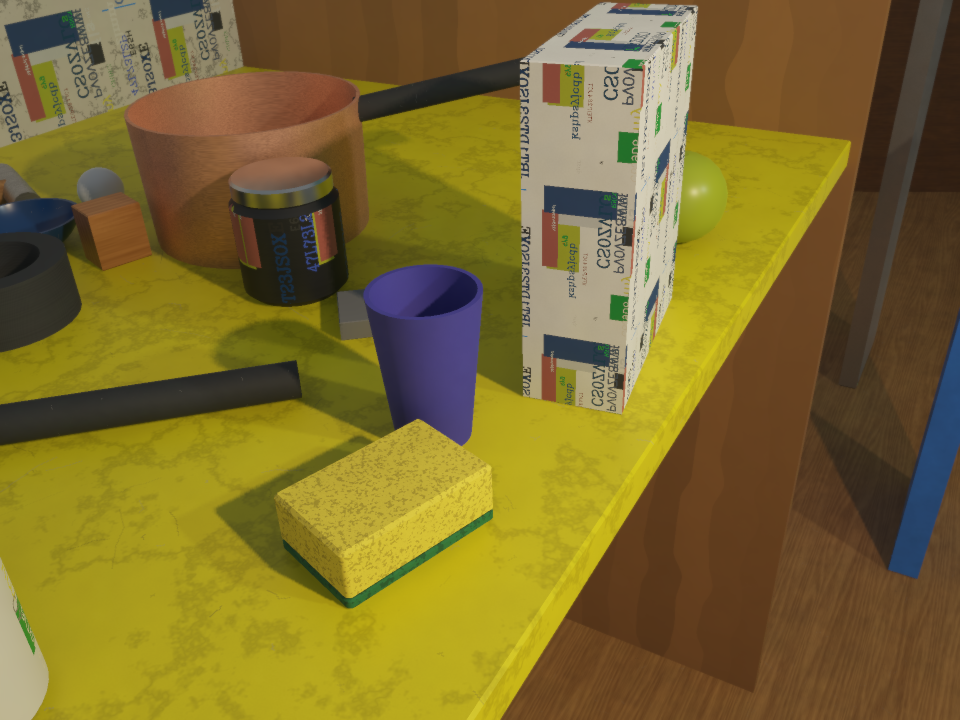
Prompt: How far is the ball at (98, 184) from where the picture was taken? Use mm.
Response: 843 mm

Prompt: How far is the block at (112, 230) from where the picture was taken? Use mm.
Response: 749 mm

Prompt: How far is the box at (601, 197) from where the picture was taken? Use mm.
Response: 485 mm

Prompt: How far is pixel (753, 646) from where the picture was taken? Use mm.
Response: 1409 mm

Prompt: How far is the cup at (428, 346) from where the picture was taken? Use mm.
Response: 478 mm

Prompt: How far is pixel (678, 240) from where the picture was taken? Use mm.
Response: 748 mm

